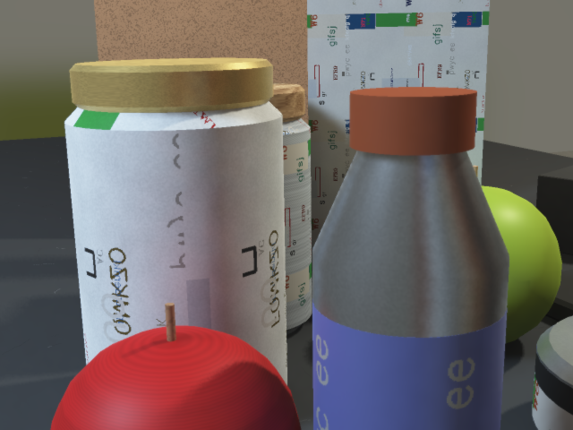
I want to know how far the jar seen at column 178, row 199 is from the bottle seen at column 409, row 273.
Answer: 10.0 cm.
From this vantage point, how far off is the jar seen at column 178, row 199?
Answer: 23.9 cm.
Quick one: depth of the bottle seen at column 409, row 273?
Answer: 16.2 cm.
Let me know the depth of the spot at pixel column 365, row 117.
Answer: 16.8 cm.
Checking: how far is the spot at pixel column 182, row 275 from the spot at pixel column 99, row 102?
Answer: 6.3 cm.
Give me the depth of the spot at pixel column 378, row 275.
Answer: 16.4 cm.
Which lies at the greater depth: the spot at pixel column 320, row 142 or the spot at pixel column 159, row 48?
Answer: The spot at pixel column 159, row 48.
